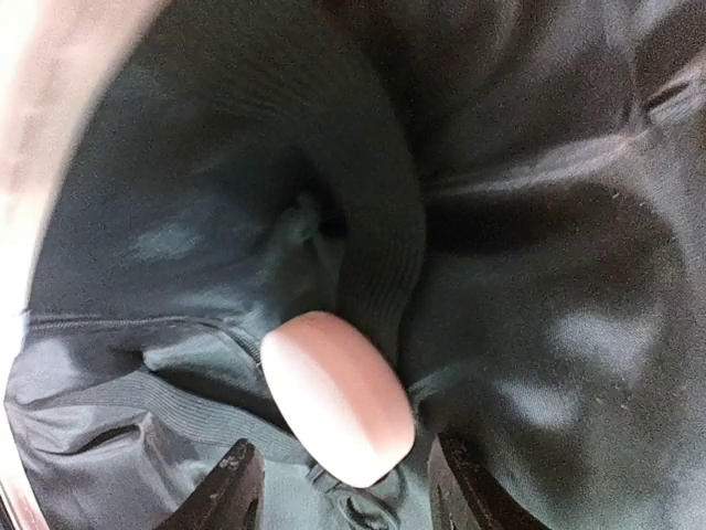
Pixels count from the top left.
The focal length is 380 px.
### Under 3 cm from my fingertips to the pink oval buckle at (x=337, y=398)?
yes

